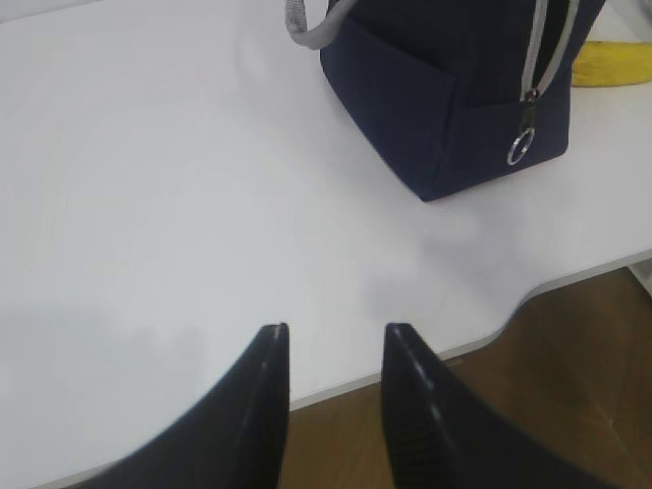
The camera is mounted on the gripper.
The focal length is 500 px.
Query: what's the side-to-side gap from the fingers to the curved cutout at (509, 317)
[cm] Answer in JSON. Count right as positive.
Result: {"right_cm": 12.9}
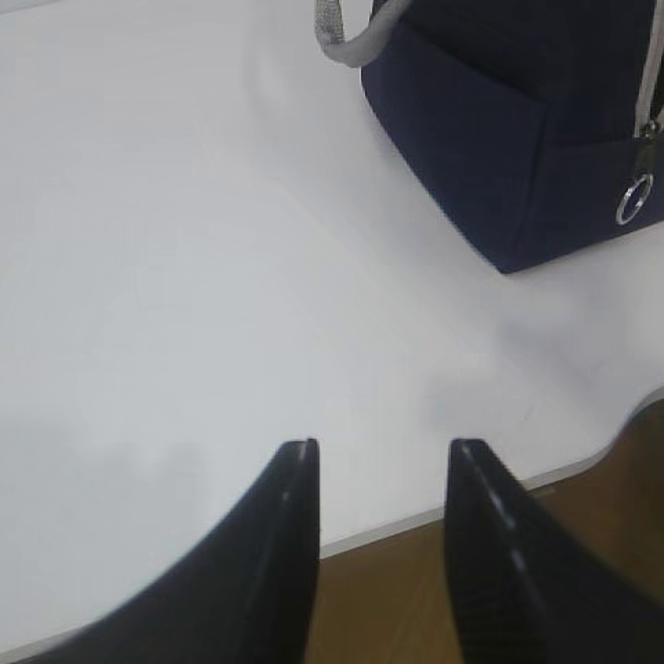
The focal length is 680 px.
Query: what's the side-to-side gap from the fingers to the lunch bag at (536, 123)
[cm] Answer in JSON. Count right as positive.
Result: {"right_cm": 7.8}
